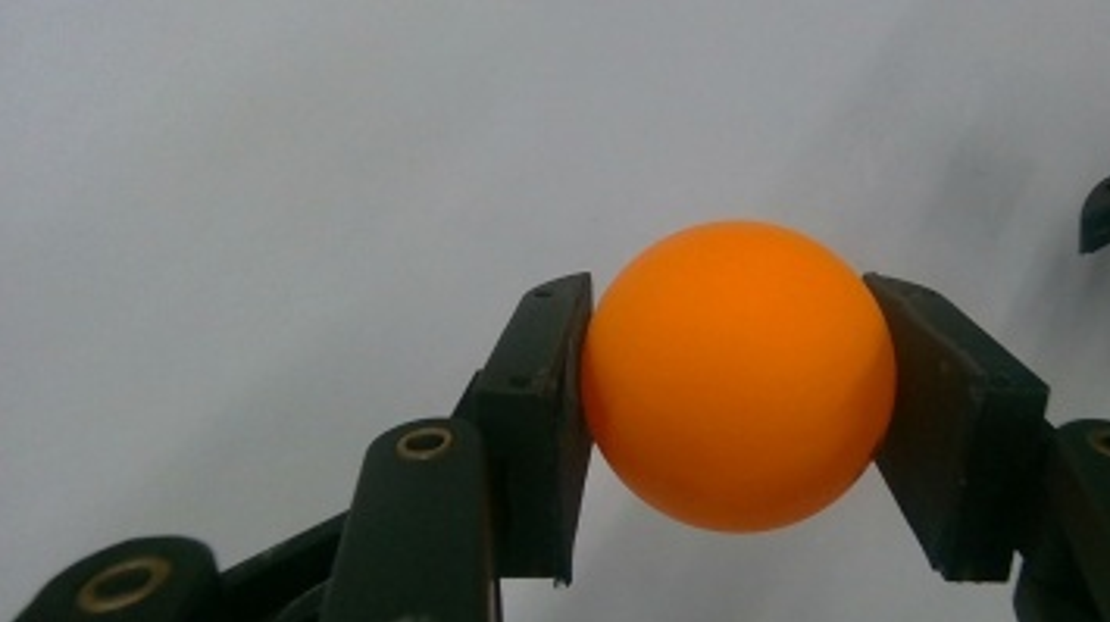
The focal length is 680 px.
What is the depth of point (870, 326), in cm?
8.8
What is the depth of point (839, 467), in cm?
8.4
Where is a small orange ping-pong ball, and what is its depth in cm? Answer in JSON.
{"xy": [736, 345], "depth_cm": 8.1}
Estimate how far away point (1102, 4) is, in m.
0.286
